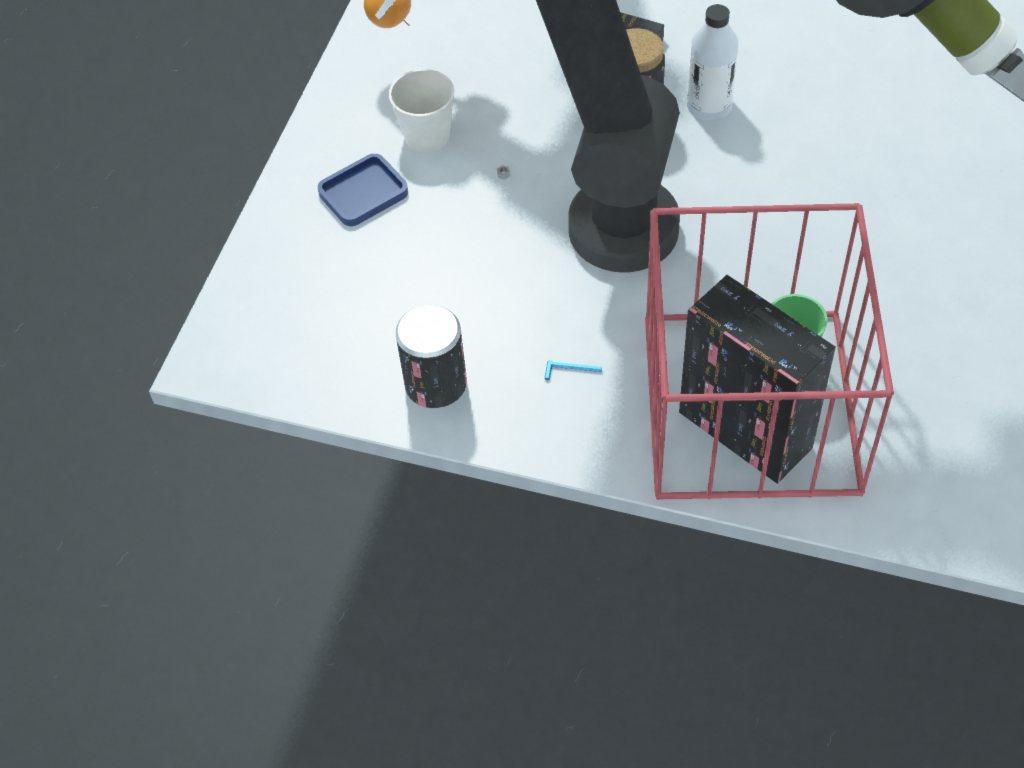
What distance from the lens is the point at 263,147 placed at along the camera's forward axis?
300.4 centimetres

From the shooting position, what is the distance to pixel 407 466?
256.5 cm

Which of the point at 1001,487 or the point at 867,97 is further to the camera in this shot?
the point at 867,97

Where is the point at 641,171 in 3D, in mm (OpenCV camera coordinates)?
(148, -242, 1724)

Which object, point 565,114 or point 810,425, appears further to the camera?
point 565,114

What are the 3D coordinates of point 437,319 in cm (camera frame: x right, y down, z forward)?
(-8.4, -7.3, 170.1)

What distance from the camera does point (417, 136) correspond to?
1.967m

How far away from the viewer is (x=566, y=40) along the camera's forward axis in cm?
161.5

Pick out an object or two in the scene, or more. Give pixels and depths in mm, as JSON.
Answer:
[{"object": "cup", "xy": [423, 108], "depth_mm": 2014}, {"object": "box", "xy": [757, 362], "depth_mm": 1554}]

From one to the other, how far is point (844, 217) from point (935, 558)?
0.486 meters

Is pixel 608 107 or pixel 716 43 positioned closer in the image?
pixel 608 107

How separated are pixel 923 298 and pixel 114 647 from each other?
136.6cm

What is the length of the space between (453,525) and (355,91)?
773mm

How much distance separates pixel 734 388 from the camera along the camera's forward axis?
1.621m

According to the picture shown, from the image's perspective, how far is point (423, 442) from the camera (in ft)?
5.707

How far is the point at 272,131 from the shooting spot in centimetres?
302.9

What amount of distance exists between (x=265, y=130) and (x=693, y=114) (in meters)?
1.264

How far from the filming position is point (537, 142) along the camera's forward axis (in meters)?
2.001
